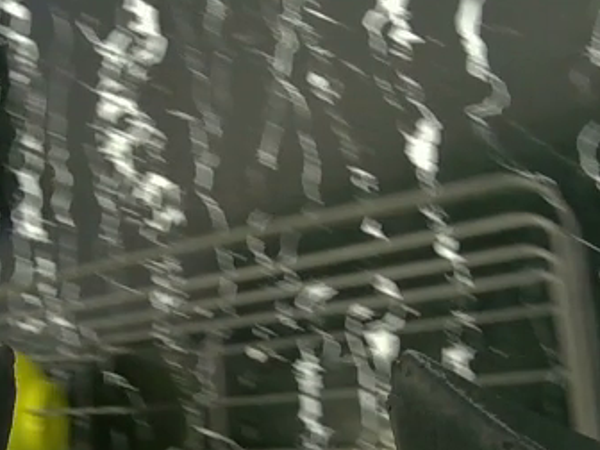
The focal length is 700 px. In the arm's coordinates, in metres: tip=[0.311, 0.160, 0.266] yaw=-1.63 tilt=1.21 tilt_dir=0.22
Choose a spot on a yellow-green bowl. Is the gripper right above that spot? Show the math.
Yellow-green bowl: at (40, 434)
Where the gripper would land: (499, 413)
Offset right in the image: about -0.247 m
Offset up in the image: about -0.006 m
Image right, in the arm's axes = (cos(yaw), sin(yaw)) = (cos(-1.63), sin(-1.63)) = (-0.059, -0.998)
Image up, in the arm's axes = (-sin(yaw), cos(yaw)) = (0.998, -0.059)
Move = offset right * image right + offset up * image up = -0.247 * (-0.059, -0.998) + (-0.006) * (0.998, -0.059) = (0.009, 0.247) m
New position = tip + move = (0.311, 0.160) + (0.009, 0.247) = (0.320, 0.407) m
Length of the move = sqrt(0.009^2 + 0.247^2) = 0.247 m
Lined up (within 0.02 m)? 0.247 >= 0.02, so no
